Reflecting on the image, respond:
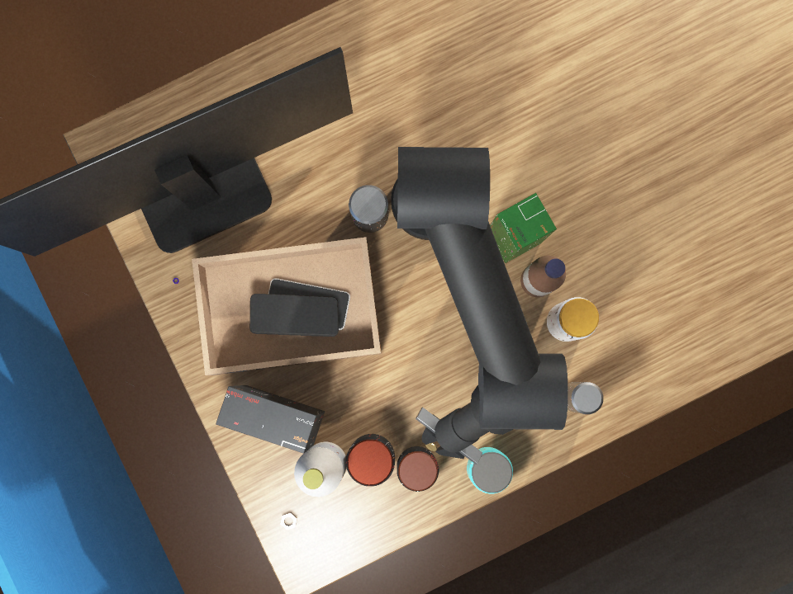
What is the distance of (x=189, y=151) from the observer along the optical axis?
1.715m

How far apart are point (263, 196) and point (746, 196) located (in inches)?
33.78

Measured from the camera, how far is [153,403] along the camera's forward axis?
2631 mm

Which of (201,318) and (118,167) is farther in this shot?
(201,318)

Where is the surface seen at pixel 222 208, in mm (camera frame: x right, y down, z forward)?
(-308, -157, 1989)

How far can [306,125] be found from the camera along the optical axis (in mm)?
1881

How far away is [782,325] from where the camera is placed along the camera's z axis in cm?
198.5

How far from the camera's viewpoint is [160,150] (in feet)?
5.389

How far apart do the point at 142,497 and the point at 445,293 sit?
103.9cm

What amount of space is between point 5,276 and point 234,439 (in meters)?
0.786

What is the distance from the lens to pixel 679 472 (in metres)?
2.543

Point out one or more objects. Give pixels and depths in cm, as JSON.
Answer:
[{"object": "bottle", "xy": [543, 276], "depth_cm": 181.2}, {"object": "jar", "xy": [417, 469], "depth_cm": 186.8}]

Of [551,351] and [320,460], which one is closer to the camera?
[320,460]

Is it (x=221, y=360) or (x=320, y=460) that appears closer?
(x=320, y=460)

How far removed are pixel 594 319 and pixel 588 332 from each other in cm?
2.2

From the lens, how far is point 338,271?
6.524 feet

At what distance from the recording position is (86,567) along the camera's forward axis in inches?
80.86

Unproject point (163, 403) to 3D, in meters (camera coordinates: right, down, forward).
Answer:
(-0.545, 0.249, 2.631)
